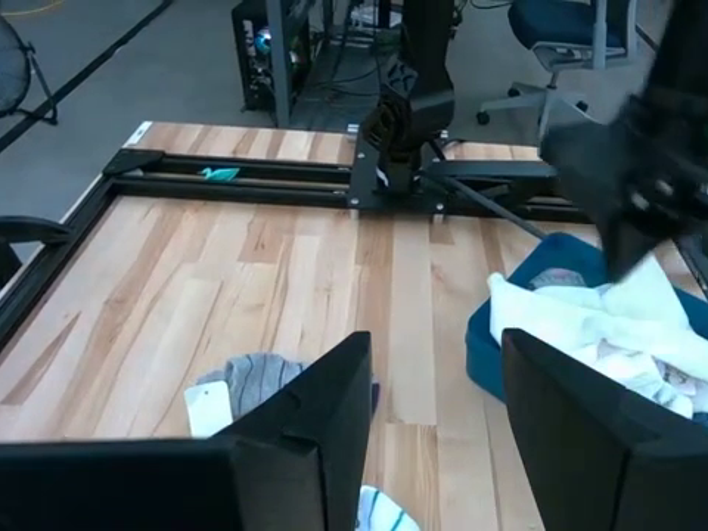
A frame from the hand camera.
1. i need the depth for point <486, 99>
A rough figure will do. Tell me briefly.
2.58 meters from the camera.
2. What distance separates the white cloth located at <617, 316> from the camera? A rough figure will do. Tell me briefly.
The camera is 0.39 meters from the white cloth located at <617, 316>.
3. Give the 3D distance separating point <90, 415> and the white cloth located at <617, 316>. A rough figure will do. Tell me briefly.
About 0.46 meters, straight-line.
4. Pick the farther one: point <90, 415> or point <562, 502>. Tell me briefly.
The farther one is point <90, 415>.
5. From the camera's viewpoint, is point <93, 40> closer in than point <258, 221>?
no
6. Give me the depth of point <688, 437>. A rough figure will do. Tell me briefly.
That's 0.06 meters.
